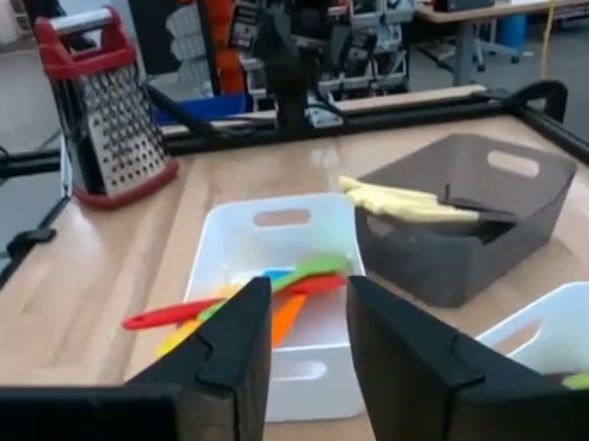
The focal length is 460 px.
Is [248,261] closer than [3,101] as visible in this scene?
Yes

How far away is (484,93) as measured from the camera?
32.33 inches

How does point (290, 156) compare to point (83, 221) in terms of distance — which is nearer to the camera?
point (83, 221)

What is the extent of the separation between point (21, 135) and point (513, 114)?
3400 mm

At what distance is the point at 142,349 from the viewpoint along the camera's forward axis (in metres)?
0.390

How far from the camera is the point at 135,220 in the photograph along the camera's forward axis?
1.950 ft

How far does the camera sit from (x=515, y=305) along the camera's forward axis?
39.9 cm

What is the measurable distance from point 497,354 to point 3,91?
203.30 inches

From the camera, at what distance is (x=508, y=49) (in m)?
4.170

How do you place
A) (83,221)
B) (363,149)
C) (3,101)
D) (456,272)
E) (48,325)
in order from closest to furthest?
(456,272) < (48,325) < (83,221) < (363,149) < (3,101)

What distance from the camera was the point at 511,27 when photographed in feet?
13.988

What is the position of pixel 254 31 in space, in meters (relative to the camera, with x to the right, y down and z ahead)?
(-0.050, -0.231, 0.543)

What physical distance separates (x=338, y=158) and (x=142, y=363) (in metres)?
0.436

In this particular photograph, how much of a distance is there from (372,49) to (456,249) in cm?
32.5

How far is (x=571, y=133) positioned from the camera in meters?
0.649

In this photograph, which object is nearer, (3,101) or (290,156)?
(290,156)

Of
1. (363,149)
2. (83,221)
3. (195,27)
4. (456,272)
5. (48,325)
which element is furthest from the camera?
(195,27)

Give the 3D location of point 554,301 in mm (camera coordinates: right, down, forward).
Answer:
(165, 52, 297)

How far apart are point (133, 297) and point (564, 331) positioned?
37.3 cm

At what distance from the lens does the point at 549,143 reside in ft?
2.185

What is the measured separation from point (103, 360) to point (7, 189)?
9.760 feet

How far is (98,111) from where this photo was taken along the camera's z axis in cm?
57.2

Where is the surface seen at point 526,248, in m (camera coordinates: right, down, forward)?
(0.215, 0.026, 0.433)
